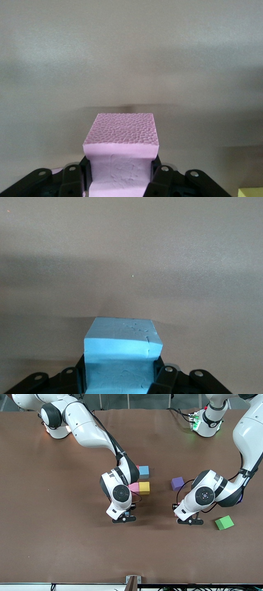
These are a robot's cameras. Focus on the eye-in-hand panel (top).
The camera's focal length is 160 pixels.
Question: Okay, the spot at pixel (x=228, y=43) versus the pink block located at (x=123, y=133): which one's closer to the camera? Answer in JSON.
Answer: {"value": "pink block located at (x=123, y=133)"}

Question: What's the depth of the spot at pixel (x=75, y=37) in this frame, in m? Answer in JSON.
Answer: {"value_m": 0.201}

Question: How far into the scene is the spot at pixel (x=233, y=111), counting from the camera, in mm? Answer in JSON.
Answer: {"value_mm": 222}

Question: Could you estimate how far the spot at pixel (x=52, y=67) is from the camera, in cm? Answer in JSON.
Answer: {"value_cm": 21.1}

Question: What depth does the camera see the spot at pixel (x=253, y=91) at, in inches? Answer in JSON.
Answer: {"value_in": 8.5}

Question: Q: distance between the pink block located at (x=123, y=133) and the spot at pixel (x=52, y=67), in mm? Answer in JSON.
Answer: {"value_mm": 143}

